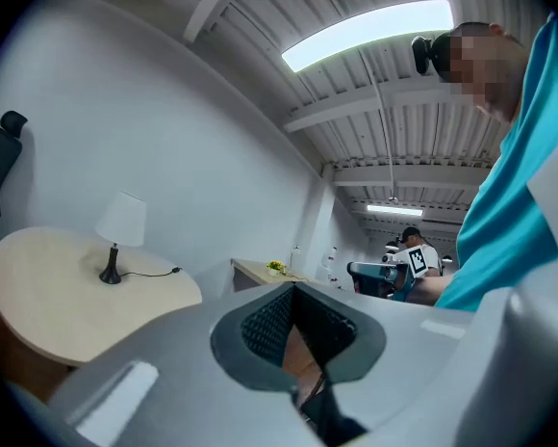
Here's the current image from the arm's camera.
- In three-dimensional space, how far apart are the point at (325, 323) and the point at (404, 276) in m? Just the number.
= 0.309
- If you measured from the camera, would the point at (270, 346) or the point at (404, 276) be closer?
= point at (270, 346)
- Pick the nearer of the point at (198, 324) and the point at (197, 157).
= point at (198, 324)
- How far away does the point at (325, 323) sit from the point where this was shot in m? Just the number.
= 0.072
- what is distance of the point at (252, 342) to the camera
Use m. Just the number.
= 0.066
